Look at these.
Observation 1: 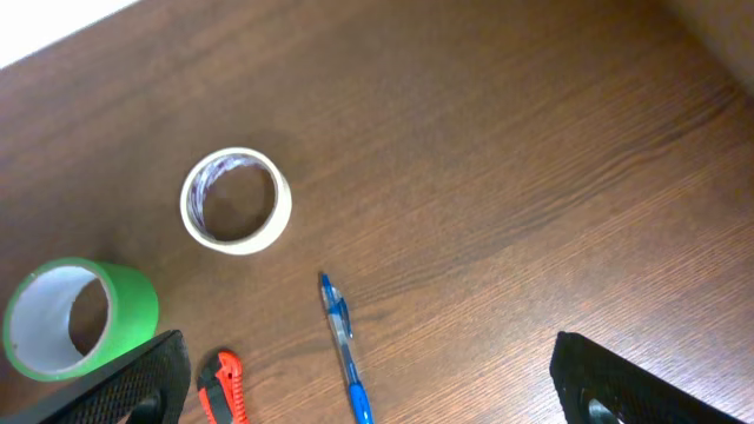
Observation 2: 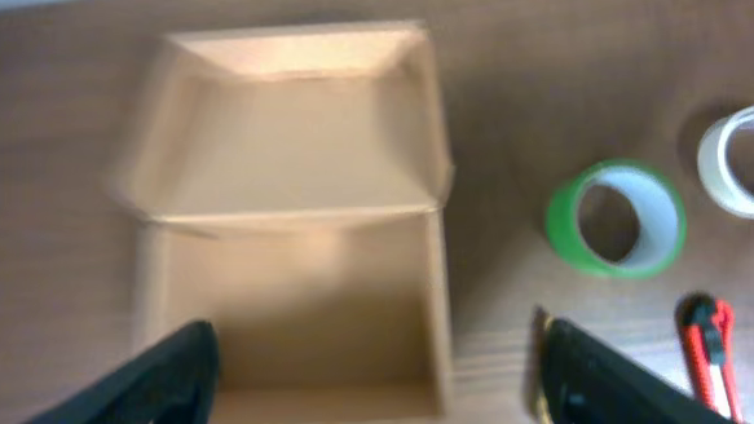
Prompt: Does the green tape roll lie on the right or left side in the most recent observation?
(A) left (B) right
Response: (B)

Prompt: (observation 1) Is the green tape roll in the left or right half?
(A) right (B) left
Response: (B)

